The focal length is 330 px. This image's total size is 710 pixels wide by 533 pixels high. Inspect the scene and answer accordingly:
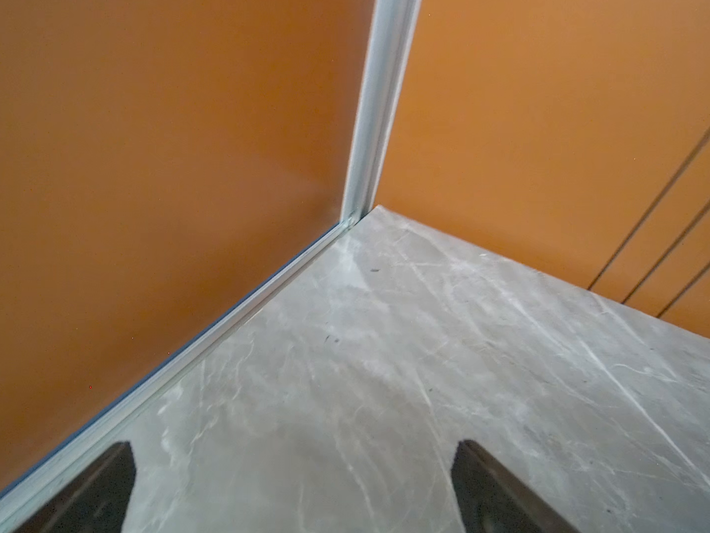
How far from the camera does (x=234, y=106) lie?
0.918 ft

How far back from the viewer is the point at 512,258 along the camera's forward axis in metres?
0.533

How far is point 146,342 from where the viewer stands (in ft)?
0.948

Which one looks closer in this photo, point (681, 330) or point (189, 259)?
point (189, 259)

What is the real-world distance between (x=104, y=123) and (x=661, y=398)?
52.0 centimetres

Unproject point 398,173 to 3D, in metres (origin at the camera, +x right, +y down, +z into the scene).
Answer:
(0.063, -0.139, 0.555)

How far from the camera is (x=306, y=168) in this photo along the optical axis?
0.424 meters

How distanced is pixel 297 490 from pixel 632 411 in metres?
0.314

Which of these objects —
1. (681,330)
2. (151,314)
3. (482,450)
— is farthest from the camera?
(681,330)

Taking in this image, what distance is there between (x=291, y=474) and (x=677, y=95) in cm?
49.3

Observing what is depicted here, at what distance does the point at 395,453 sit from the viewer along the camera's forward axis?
26.8 centimetres

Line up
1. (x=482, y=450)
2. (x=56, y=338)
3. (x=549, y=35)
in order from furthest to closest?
(x=549, y=35), (x=56, y=338), (x=482, y=450)

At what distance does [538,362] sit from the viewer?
1.230ft

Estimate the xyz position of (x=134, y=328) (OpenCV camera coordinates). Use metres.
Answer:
(-0.200, 0.053, 0.270)

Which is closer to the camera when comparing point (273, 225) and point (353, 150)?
point (273, 225)

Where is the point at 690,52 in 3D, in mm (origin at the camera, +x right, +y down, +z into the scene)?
(308, -188, 380)

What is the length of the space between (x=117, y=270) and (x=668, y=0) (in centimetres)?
54.2

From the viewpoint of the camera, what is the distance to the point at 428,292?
426mm

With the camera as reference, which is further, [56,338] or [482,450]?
[56,338]

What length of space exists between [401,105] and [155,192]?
1.256 ft

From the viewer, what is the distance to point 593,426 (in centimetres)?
33.0

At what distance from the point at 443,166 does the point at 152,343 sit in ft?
1.454

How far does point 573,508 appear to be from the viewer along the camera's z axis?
0.271 metres
